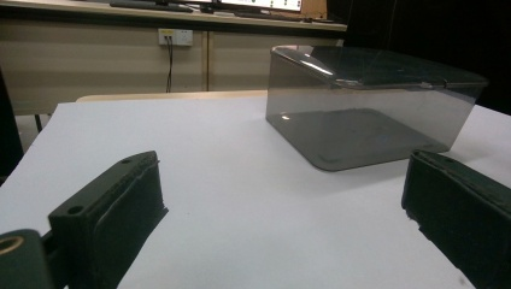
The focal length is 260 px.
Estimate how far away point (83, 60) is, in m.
1.248
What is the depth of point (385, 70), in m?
0.279
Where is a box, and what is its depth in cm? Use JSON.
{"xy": [368, 108], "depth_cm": 25.6}
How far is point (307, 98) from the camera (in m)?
0.286
